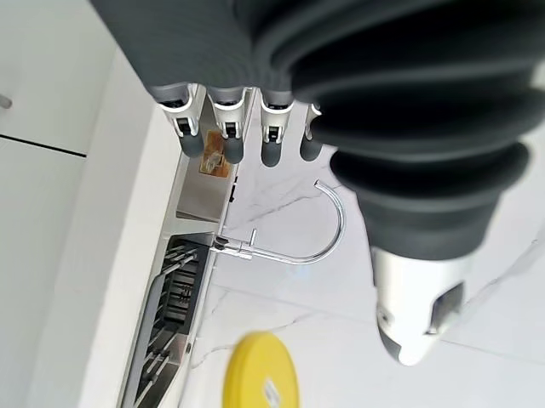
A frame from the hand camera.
1. Tell me how far into the scene the spot at (394, 273) sits, measured from the camera. Use a full sentence.
From the lens, the spot at (394, 273) is about 7.0cm away.
2. Camera-to-spot at (129, 90) range? Use a full sentence.
The camera is separated from the spot at (129, 90) by 20.7cm.
3. What's the depth to the spot at (209, 177)? Use a full sentence.
The distance from the camera to the spot at (209, 177) comes out to 64.9cm.
4. Has the spot at (420, 389) got more than 100cm of space between it and the camera? Reply YES or NO.
NO.
5. what depth is the spot at (50, 260) at
Use a full sentence.
The spot at (50, 260) sits 23.9cm from the camera.
